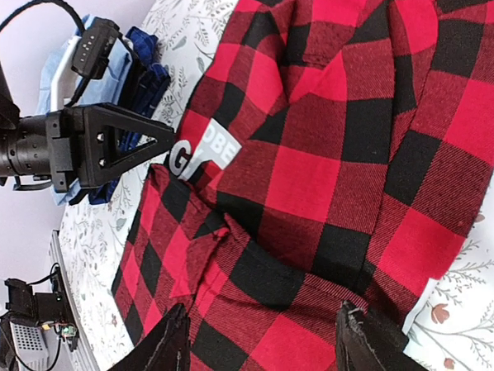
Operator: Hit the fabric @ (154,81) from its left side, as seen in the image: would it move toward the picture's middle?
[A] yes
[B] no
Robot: [A] yes
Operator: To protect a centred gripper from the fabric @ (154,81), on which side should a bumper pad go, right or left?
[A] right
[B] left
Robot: [B] left
